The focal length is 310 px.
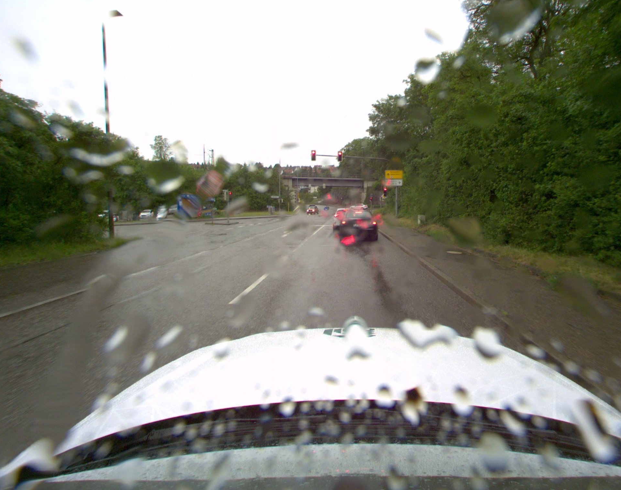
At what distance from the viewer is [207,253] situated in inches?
421

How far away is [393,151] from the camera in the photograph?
44325 millimetres

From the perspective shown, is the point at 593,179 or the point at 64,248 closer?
the point at 593,179

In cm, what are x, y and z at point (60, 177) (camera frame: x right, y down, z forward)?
(-937, -263, 1283)

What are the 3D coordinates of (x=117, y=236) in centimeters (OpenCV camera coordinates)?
(-856, -49, 1522)

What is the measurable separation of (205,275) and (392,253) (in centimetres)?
526

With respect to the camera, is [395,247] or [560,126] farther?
[395,247]

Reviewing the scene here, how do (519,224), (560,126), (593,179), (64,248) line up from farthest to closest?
(64,248)
(519,224)
(560,126)
(593,179)

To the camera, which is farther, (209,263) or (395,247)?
(395,247)

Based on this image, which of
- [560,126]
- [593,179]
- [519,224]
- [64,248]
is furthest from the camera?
[64,248]

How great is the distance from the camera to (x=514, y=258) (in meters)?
7.58

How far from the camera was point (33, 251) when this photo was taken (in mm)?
11336

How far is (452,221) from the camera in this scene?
1376cm

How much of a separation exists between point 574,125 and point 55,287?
11742mm

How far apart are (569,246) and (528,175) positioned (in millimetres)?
3578

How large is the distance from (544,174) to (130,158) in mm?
15417

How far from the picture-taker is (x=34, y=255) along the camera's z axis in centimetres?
1079

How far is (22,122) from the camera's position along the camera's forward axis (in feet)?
33.7

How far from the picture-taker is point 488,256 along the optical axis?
838 cm

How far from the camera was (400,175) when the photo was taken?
91.9ft

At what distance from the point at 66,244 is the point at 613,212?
16.1m

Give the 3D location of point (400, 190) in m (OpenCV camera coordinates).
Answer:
(9.33, -5.54, 31.00)

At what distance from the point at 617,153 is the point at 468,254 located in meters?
4.28
